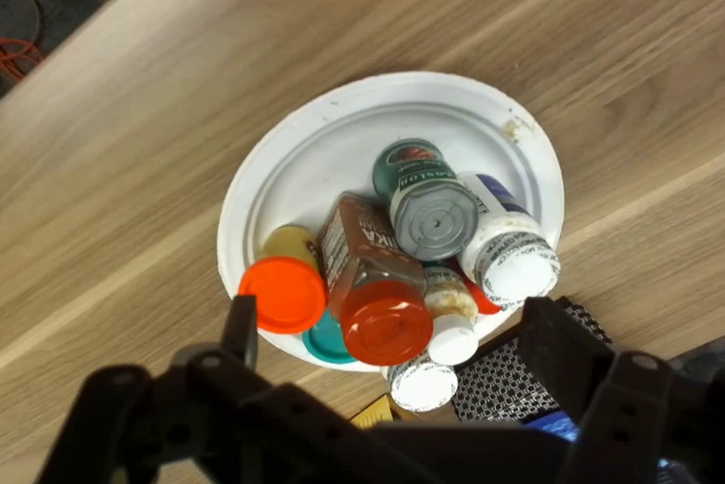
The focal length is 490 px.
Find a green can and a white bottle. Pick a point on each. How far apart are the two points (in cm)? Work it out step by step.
Green can: at (431, 204), depth ≈ 24.4 cm
White bottle: at (508, 257), depth ≈ 24.4 cm
Offset across the image ≈ 4.6 cm
Depth offset = 24.4 - 24.4 = 0.0 cm
Total distance = sqrt(offset across the image^2 + depth offset^2) = sqrt(4.6^2 + 0.0^2) = 4.6 cm
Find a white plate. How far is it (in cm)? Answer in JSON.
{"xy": [309, 162], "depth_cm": 29.9}
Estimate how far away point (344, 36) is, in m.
0.266
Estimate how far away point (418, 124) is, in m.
0.289
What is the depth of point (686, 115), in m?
0.298
